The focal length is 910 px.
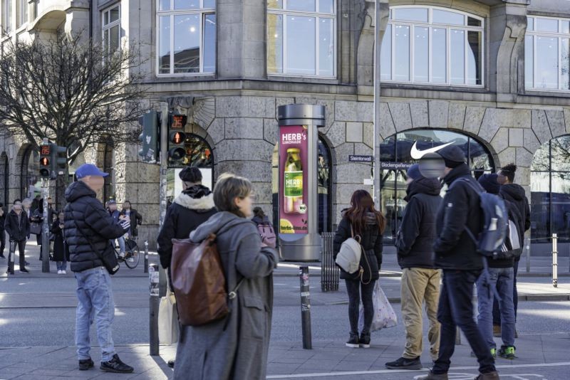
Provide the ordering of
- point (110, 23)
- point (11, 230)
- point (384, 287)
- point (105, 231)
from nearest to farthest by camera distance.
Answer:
point (105, 231) < point (384, 287) < point (11, 230) < point (110, 23)

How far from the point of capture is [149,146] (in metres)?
12.3

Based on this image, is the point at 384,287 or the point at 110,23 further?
the point at 110,23

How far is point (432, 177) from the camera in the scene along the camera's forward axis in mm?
8375

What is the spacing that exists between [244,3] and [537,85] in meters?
10.5

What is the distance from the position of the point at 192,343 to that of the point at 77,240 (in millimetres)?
2955

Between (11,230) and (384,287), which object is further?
(11,230)

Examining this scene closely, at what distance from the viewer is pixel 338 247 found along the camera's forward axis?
31.1 feet

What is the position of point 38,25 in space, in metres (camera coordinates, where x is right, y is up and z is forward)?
(-9.29, 6.21, 34.19)

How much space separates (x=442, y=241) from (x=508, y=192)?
2912 millimetres

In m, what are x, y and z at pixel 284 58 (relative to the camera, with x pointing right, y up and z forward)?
(-0.01, 3.92, 27.08)

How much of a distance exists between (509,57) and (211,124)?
9.97 m

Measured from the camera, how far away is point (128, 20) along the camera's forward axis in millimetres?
27141

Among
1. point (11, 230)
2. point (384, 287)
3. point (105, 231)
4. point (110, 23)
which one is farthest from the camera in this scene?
point (110, 23)

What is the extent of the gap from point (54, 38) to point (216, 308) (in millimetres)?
31213

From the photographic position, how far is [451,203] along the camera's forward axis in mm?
7043

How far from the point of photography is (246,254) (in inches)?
202

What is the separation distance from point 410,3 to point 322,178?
6.23 meters

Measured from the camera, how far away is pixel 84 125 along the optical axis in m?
25.3

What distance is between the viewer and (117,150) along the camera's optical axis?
2759 centimetres

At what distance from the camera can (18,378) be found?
7.71m

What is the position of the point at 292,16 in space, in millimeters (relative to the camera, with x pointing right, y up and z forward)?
(223, 5173, 27094)

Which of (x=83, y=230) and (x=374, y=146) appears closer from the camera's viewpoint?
(x=83, y=230)
